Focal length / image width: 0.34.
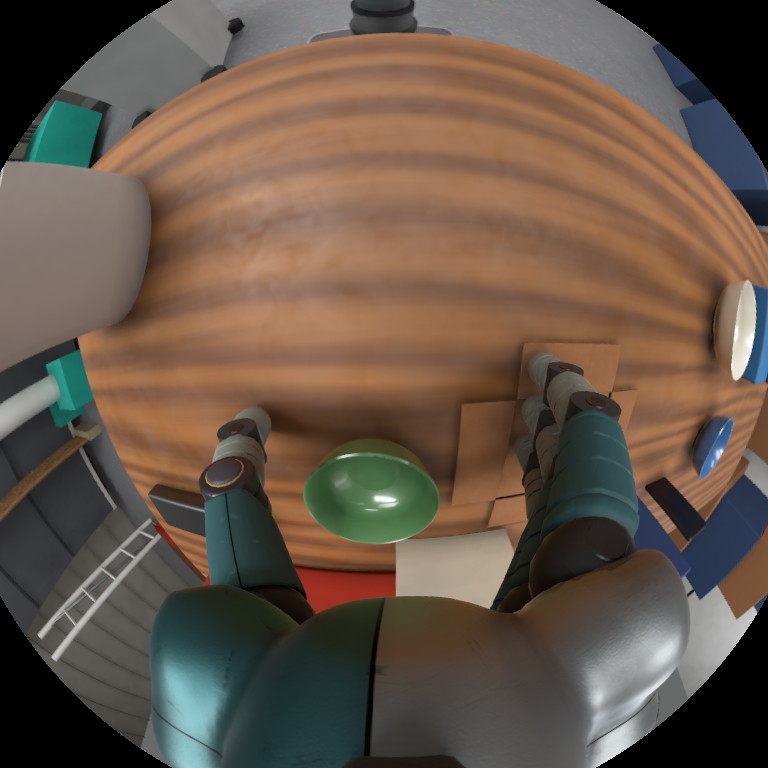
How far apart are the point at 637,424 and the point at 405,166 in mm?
375

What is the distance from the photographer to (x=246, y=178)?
14.6cm

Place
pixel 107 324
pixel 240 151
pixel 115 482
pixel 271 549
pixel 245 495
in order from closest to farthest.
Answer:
pixel 271 549
pixel 245 495
pixel 240 151
pixel 107 324
pixel 115 482

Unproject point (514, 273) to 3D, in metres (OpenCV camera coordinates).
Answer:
(0.099, -0.084, 0.172)

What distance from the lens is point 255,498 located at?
0.11 m

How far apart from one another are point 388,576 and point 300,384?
0.29 m

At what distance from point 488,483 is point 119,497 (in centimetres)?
358.5

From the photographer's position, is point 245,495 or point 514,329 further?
point 514,329

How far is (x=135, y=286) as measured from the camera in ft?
0.55

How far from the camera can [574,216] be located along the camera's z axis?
0.15m

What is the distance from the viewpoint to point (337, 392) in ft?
0.70

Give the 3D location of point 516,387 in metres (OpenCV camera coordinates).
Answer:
(0.113, 0.003, 0.207)

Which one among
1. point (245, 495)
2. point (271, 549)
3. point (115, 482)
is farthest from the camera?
point (115, 482)

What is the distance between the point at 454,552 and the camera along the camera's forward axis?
255 millimetres

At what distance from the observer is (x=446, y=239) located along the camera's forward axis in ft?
0.55

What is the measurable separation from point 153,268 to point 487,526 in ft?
1.50

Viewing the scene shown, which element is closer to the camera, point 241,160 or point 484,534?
point 241,160

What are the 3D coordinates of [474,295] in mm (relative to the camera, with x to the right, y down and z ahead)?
(67, -66, 181)

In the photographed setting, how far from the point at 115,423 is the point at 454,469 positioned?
0.47 metres

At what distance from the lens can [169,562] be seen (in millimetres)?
2143

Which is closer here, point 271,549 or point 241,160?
point 271,549

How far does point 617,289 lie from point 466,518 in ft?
0.96

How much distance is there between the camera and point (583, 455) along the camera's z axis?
6.7 cm
